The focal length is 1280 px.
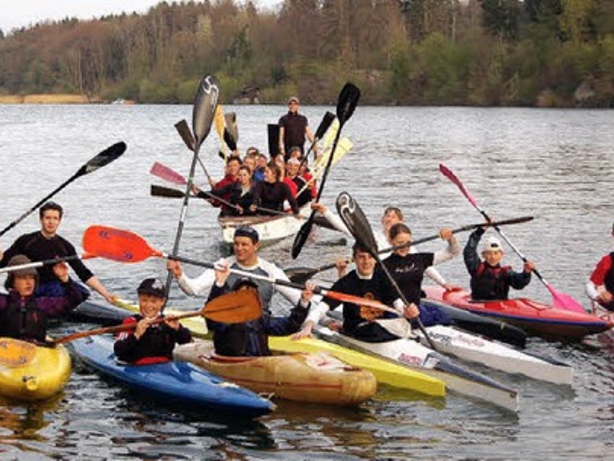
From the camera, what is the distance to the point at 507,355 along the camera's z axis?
12762mm

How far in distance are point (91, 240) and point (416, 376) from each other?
138 inches

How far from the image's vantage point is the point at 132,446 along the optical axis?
1034 cm

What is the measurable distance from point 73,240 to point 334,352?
44.8 ft

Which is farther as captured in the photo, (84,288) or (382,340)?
(84,288)

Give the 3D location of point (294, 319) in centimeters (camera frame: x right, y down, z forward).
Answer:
(-12, 87, 1268)

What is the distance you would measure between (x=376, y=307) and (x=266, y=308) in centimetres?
111

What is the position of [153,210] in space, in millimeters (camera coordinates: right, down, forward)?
(-3586, -480, 29947)

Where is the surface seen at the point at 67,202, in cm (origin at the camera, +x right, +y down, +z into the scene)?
(-606, -71, 3223)

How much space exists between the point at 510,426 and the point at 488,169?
30919 millimetres

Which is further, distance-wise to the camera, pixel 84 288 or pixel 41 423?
pixel 84 288

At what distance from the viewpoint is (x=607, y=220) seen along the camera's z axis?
2719cm

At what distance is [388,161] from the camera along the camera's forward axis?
4603 cm

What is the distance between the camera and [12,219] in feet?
94.4

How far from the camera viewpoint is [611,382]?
42.2ft

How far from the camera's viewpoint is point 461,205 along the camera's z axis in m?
30.4

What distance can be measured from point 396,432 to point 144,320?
2.39 metres

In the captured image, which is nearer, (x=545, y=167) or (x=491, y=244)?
(x=491, y=244)

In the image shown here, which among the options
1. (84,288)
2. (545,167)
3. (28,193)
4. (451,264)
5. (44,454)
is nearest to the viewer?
(44,454)

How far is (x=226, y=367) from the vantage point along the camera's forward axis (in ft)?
37.7

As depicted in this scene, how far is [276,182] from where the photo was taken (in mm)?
21362

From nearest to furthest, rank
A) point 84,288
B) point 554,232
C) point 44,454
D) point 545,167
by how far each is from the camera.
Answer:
point 44,454
point 84,288
point 554,232
point 545,167

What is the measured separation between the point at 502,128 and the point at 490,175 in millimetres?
30041
